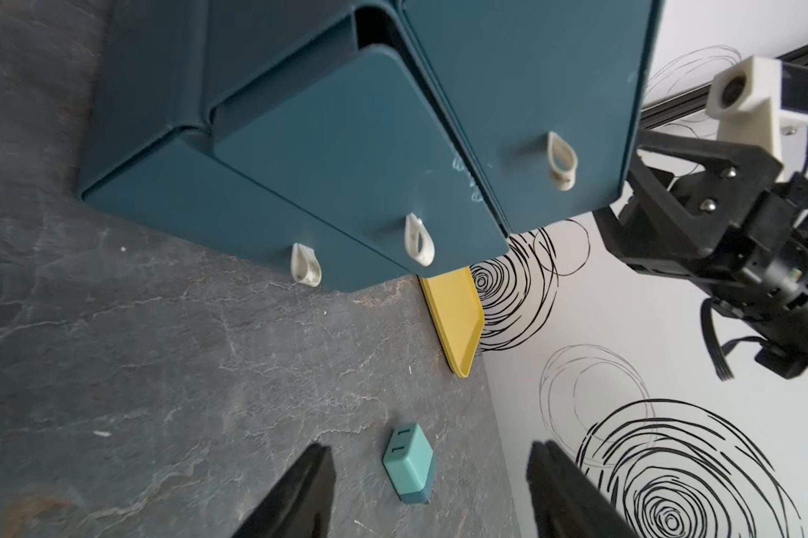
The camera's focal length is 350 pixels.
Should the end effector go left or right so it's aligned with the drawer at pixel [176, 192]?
left
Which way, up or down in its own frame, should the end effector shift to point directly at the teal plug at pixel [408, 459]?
down
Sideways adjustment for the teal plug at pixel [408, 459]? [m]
left 0.018 m
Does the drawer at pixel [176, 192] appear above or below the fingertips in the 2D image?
above
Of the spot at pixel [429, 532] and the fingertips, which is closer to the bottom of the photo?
the spot at pixel [429, 532]
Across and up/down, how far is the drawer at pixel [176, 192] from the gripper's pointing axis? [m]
left 0.102 m, then up 0.047 m
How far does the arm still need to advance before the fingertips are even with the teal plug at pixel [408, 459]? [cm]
~12.0 cm
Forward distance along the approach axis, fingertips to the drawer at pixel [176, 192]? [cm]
~7.5 cm
